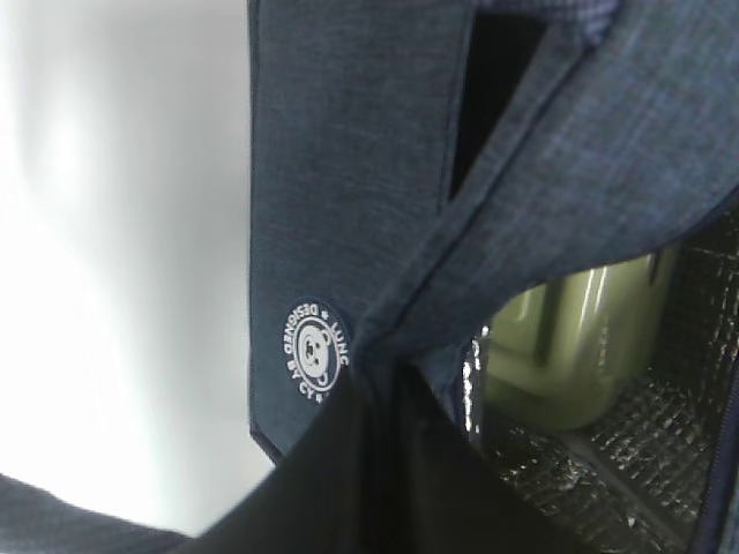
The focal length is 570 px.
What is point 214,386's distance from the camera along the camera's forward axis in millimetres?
274

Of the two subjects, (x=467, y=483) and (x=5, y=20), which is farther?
(x=5, y=20)

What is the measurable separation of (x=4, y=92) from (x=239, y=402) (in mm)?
166

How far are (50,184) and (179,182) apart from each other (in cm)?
4.9

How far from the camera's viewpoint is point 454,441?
8.8 cm

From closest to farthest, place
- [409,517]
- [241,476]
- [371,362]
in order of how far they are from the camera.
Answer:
[409,517], [371,362], [241,476]

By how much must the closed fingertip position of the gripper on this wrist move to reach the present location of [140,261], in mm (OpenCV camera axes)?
(-102, -30, 127)

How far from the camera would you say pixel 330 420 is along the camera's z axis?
94 millimetres

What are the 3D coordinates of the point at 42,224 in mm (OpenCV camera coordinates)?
(-132, -14, 232)

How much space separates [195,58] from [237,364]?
5.48 inches

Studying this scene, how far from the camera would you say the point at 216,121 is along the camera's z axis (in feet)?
0.792

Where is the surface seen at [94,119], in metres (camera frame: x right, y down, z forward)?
(-0.109, -0.055, 0.227)

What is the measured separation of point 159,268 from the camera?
0.822ft

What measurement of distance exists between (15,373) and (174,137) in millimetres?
122

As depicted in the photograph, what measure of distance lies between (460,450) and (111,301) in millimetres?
206

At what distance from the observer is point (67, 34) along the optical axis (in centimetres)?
21.6

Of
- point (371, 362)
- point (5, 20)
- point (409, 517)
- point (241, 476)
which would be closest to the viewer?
point (409, 517)

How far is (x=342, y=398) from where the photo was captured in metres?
0.101

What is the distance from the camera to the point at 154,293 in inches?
9.96

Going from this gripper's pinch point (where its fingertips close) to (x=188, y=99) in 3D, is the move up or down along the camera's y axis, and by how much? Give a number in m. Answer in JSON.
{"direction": "up", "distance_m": 0.097}

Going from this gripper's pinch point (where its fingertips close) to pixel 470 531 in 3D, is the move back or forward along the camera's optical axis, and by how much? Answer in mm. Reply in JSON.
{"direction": "back", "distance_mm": 56}

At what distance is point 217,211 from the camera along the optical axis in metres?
0.252

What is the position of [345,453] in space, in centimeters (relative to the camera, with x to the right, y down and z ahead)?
(-0.3, 2.8, 8.3)

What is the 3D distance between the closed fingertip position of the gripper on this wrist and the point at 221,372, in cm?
17.1

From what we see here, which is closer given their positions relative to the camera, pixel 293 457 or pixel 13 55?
pixel 293 457

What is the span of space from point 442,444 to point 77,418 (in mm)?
229

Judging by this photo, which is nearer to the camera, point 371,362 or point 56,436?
point 371,362
